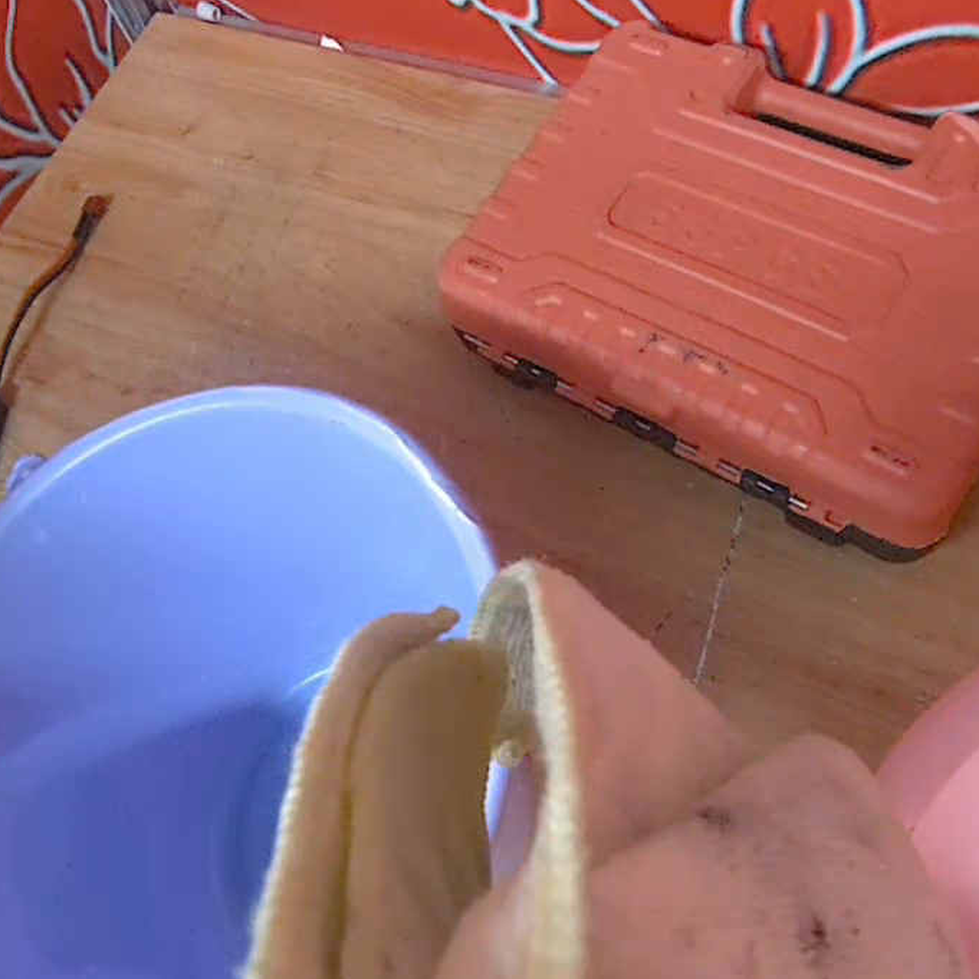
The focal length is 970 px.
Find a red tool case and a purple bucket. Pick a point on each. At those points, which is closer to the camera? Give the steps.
Red tool case: at (777, 273), depth ~ 44.6 cm
Purple bucket: at (135, 627), depth ~ 38.5 cm
Comparison: 38.5 < 44.6
Answer: purple bucket
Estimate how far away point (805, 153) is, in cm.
46.9
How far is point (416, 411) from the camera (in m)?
0.533
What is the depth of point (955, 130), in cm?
45.3
